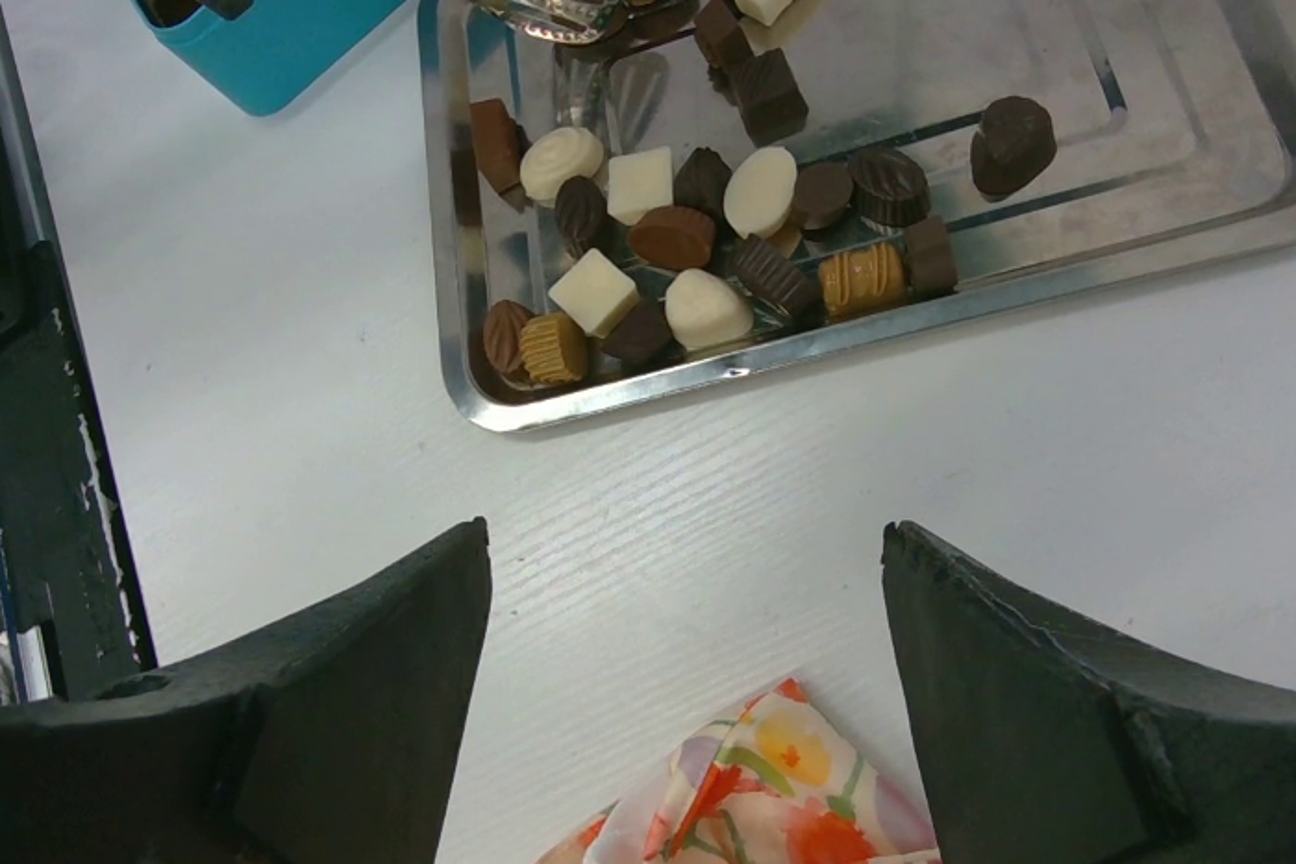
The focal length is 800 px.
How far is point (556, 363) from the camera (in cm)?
30.8
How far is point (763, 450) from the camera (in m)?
0.304
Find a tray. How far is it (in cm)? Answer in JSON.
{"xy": [1211, 165], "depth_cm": 28.9}
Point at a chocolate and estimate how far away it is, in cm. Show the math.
Pixel: (889, 176)
Edges: (884, 148), (896, 226)
Size in the image = sqrt((896 - 884)^2 + (226 - 148)^2) = 79 px
Physical size ≈ 3.1 cm
Depth = focal length * physical size / size in the image = 800 * 3.1 / 79 = 31.4 cm
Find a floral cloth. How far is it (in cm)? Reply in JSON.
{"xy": [780, 814], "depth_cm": 25.8}
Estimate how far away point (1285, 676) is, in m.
0.245
